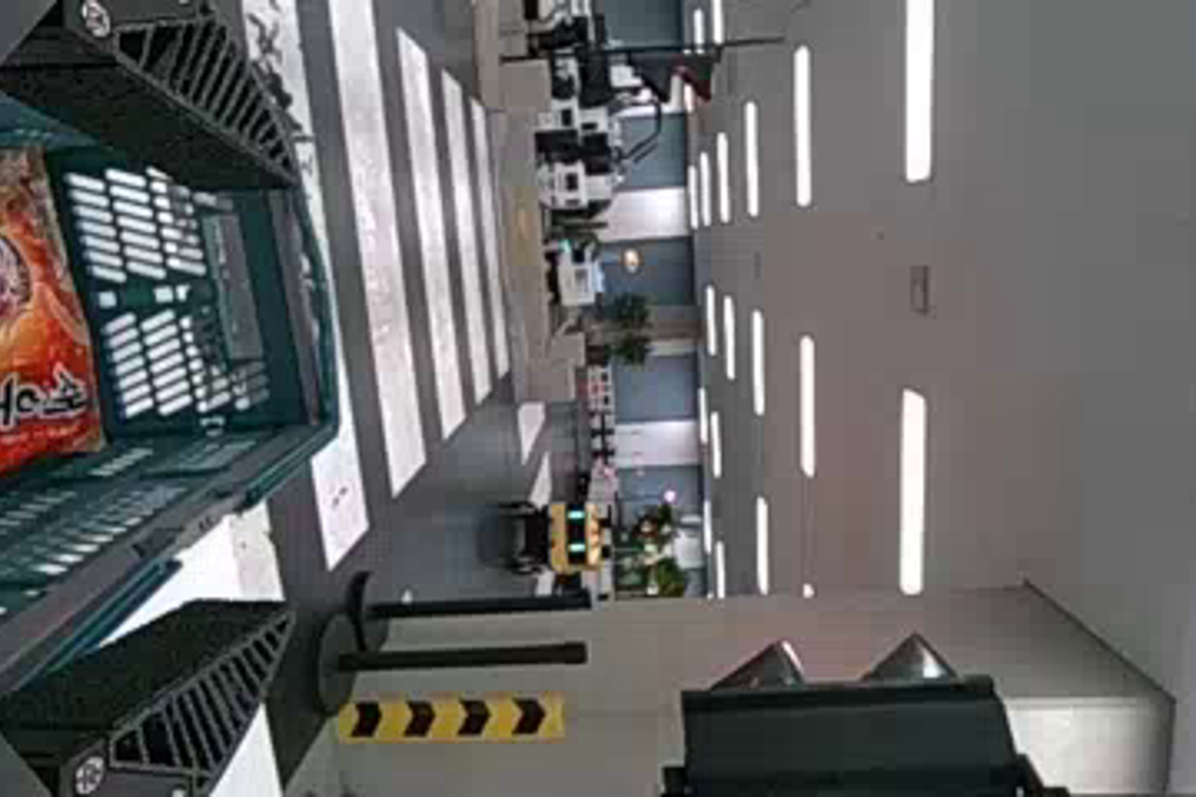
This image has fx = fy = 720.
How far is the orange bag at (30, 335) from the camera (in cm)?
37.9
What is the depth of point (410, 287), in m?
3.653
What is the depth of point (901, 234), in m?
4.107
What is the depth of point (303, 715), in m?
2.282
